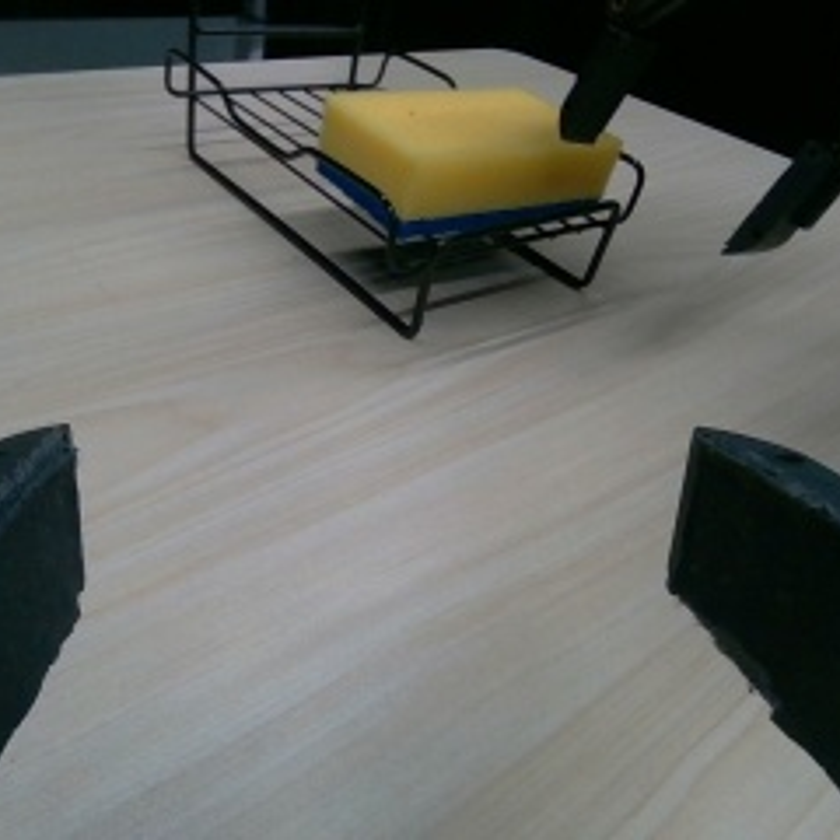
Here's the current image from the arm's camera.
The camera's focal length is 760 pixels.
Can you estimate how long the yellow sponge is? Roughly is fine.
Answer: Estimated 0.12 metres.
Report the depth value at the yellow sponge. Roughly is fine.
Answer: 0.29 metres, roughly.
